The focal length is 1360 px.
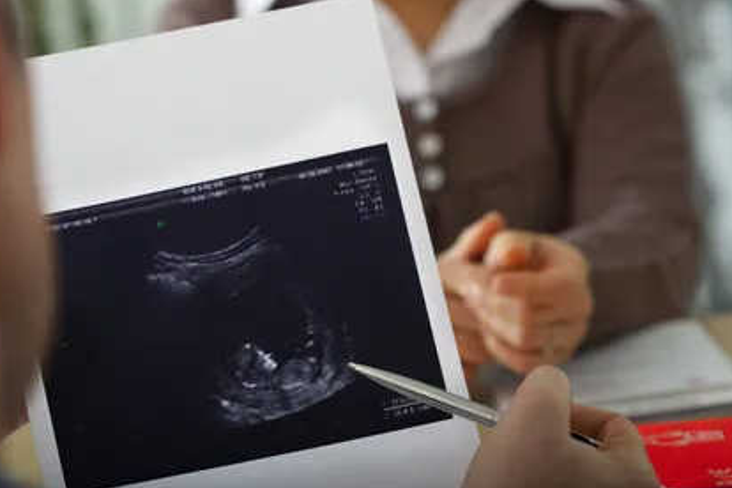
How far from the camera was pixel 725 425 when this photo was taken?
2.65 ft

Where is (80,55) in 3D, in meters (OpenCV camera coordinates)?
(-0.15, -0.10, 0.72)

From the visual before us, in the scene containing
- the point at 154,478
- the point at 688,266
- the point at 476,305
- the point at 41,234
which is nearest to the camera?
the point at 41,234

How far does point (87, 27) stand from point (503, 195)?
3.32ft

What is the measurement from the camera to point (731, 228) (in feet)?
7.32

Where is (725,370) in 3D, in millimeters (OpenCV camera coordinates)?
(260, 91, 982)

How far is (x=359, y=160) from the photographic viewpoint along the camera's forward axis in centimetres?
70

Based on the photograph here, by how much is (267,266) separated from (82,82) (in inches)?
5.5

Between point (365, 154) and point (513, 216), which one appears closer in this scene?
point (365, 154)

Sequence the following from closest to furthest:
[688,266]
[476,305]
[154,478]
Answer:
[154,478], [476,305], [688,266]

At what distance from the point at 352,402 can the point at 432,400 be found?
0.05 m

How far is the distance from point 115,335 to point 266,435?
0.09 metres

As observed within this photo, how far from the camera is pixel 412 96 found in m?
1.40

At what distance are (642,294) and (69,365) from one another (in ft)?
1.99

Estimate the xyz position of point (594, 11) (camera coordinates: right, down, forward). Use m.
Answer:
(0.25, -0.25, 1.45)

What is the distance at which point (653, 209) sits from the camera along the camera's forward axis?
4.32 feet

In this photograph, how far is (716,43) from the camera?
2.18 metres

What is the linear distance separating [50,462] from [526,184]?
0.82 metres

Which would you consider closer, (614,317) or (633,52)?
(614,317)

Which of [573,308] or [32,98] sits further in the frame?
[573,308]

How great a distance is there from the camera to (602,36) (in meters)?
1.44

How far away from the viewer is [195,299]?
70cm

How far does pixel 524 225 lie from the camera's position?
1.43 metres
